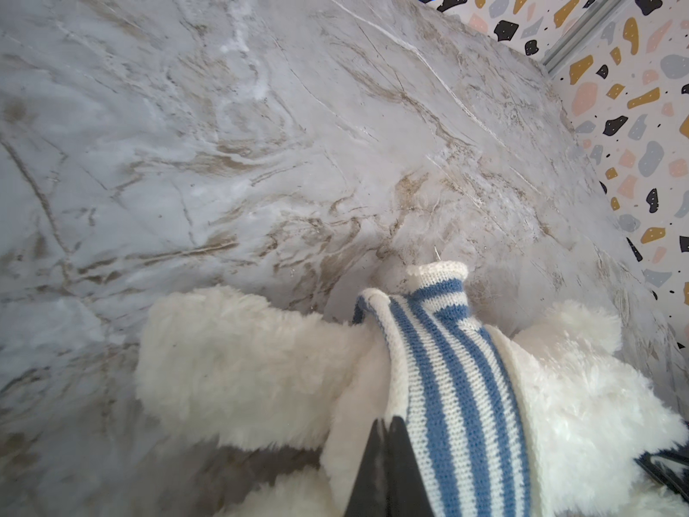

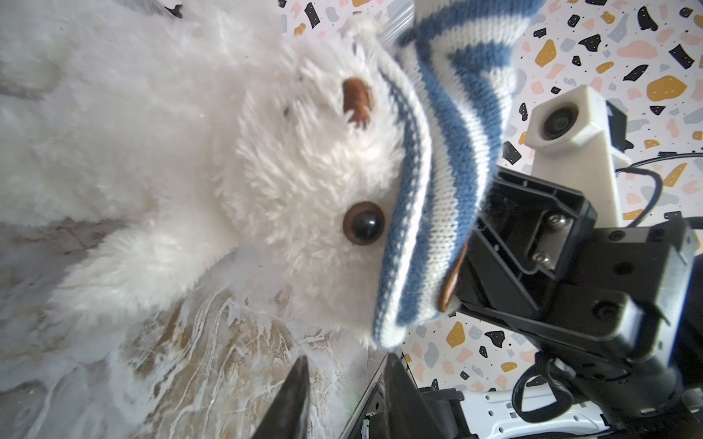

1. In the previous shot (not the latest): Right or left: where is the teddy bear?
Right
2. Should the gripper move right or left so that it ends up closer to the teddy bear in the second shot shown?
Left
